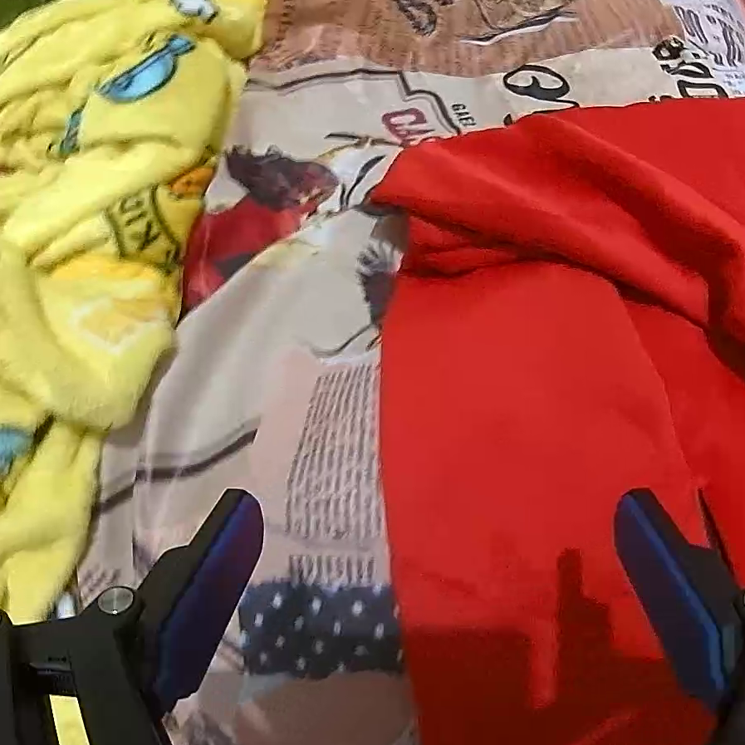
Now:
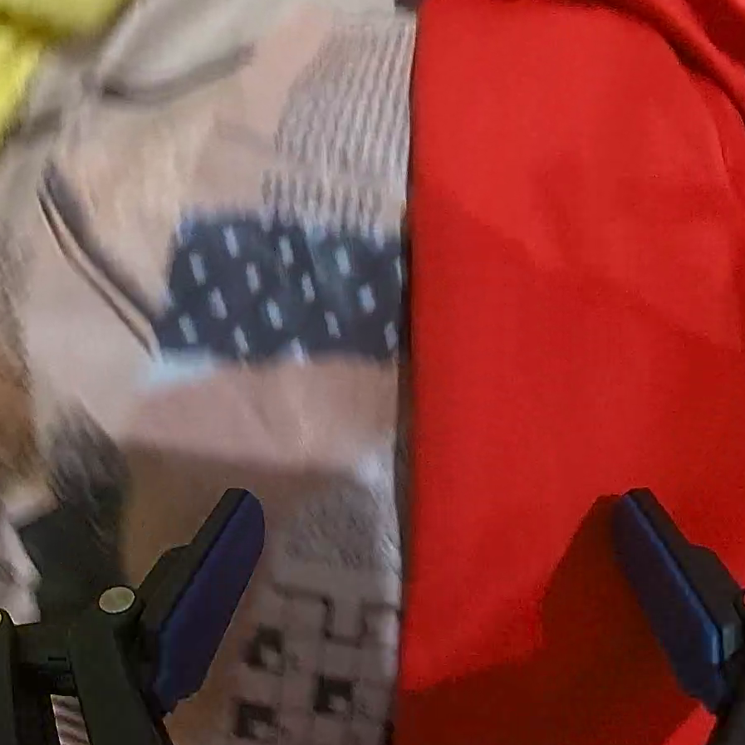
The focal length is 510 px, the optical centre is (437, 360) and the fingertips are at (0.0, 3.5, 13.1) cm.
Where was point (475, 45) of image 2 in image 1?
[435, 352]
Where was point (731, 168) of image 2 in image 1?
[680, 425]
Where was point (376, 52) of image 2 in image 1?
[351, 407]
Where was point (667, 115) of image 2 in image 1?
[613, 400]
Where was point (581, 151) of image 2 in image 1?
[530, 478]
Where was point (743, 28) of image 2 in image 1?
[684, 230]
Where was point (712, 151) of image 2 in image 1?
[659, 419]
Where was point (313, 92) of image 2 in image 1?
[308, 468]
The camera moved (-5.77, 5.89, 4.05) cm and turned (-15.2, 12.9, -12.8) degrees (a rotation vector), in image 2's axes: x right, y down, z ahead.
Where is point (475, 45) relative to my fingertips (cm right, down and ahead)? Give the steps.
Match in image 1: (435, 352)
Lens distortion: too large to triangulate
Depth ≈ 15.3 cm
Right of the camera ≈ 1.3 cm
Down from the camera ≈ -11.0 cm
Offset = (right, down, depth) - fingertips = (1.3, -11.0, 15.3) - (0.0, 3.5, 13.1) = (1.3, -14.5, 2.2) cm
Between the fingers? no
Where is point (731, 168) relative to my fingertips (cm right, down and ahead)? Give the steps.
Match in image 1: (680, 425)
Lens distortion: too large to triangulate
Depth ≈ 15.0 cm
Right of the camera ≈ 10.5 cm
Down from the camera ≈ -6.8 cm
Offset = (right, down, depth) - fingertips = (10.5, -6.8, 15.0) - (0.0, 3.5, 13.1) = (10.5, -10.3, 1.9) cm
Between the fingers? no
